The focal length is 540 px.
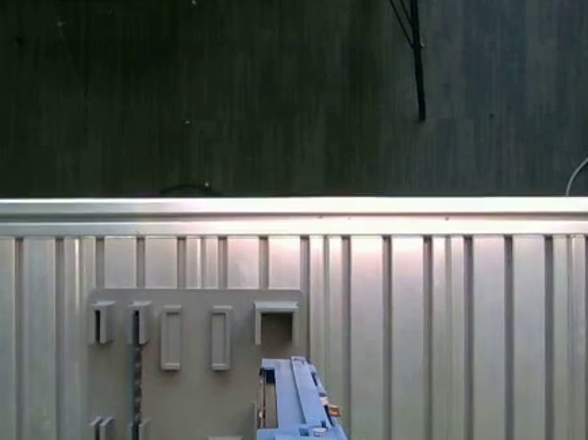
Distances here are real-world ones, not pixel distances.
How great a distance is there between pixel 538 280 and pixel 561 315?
4.1 cm

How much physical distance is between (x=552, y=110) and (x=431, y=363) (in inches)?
44.23

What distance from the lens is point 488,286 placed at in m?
0.526

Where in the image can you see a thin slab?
(292,396)

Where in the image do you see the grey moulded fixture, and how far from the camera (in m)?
[187, 375], 0.492 m

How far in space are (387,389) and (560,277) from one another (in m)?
0.202

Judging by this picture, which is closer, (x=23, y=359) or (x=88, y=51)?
(x=23, y=359)

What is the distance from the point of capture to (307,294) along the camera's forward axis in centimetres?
51.6

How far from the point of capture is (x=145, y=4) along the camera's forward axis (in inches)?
53.98

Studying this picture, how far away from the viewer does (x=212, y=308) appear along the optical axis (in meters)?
0.495

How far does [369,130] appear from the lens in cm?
137.6

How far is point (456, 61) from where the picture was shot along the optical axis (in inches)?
55.56

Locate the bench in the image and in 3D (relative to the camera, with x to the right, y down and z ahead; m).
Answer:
(511, 335), at (0.212, 0.113, 0.523)

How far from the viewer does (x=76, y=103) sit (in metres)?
1.340

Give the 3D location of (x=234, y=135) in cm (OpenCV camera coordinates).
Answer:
(-15.0, -21.0, 135.3)

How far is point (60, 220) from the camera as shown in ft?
1.666

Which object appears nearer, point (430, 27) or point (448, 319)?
point (448, 319)

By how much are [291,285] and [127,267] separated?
0.521ft

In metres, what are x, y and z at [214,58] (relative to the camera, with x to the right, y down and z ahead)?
(-0.202, -0.405, 1.368)
